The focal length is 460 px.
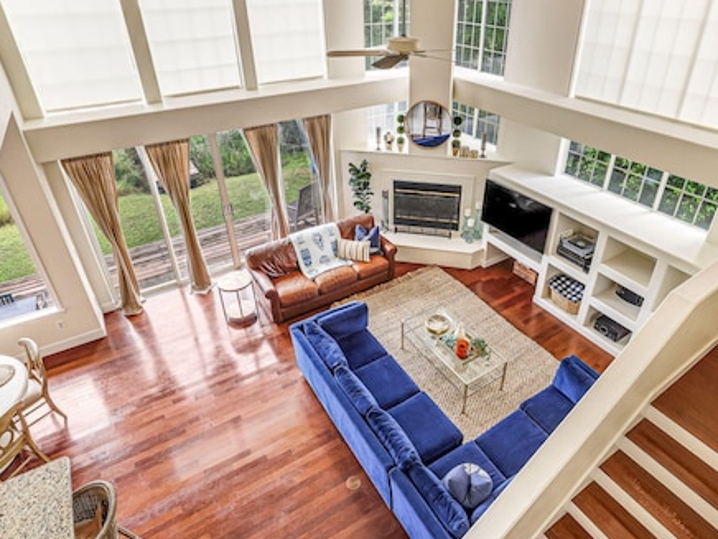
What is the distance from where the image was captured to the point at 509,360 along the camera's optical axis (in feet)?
19.6

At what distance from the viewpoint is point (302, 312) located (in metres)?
6.96

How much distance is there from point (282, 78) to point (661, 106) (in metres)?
4.99

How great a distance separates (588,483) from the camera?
3075 mm

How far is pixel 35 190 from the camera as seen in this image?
5740mm

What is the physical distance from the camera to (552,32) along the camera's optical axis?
18.2 feet

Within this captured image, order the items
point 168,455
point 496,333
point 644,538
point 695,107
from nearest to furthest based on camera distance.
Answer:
point 644,538 → point 695,107 → point 168,455 → point 496,333

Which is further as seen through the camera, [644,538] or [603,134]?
[603,134]

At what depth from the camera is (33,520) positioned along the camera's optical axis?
327cm

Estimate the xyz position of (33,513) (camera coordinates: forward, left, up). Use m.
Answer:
(3.31, 2.07, -1.55)

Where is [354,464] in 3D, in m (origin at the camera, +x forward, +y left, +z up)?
(4.96, 0.02, -1.99)

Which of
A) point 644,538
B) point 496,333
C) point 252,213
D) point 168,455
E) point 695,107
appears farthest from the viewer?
point 252,213

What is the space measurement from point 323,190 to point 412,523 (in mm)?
5353

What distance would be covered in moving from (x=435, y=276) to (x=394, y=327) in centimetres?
134

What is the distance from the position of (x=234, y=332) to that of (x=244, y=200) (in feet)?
6.97

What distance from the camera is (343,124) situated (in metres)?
7.51

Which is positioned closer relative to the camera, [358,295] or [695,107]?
[695,107]

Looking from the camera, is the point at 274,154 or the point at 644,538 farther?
the point at 274,154

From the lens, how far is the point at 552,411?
4.75 meters

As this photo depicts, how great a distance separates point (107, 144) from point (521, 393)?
19.4 ft

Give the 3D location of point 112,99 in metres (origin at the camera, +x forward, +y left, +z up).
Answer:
(6.05, 3.08, 2.17)

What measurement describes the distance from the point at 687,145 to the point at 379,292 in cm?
447

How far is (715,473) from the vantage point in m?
2.86
